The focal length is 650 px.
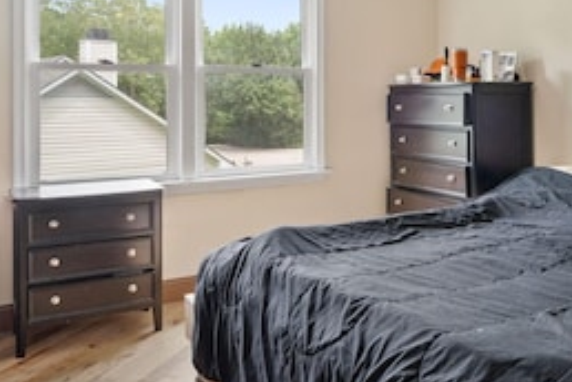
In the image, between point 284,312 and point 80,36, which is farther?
point 80,36

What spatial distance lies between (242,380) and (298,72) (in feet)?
8.11

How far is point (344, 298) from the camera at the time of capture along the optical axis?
186 centimetres

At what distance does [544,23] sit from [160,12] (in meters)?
2.29

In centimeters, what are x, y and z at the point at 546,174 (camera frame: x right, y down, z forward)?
(133, -7, 315)

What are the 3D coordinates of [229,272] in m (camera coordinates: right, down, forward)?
(-0.17, 0.27, 2.42)

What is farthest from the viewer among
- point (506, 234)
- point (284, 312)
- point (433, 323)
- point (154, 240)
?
point (154, 240)

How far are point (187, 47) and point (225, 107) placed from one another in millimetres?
436

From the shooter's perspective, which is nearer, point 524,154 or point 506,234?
point 506,234

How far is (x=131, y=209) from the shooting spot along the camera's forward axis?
3526 millimetres

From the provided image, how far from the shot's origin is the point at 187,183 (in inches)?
159

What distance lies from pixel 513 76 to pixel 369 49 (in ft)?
3.43

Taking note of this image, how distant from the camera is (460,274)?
2039 millimetres

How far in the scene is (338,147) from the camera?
4.36 meters

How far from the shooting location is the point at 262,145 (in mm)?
4302

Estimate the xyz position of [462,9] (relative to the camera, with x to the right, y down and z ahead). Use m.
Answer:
(1.22, -1.25, 4.28)

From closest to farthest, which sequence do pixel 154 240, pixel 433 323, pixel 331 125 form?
pixel 433 323
pixel 154 240
pixel 331 125

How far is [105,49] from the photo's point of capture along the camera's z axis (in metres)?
3.88

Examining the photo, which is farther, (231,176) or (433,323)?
(231,176)

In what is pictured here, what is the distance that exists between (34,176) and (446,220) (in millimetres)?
2206

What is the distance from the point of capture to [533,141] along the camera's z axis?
12.4ft

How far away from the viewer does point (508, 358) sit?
1364 millimetres

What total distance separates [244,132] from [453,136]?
1.33 meters
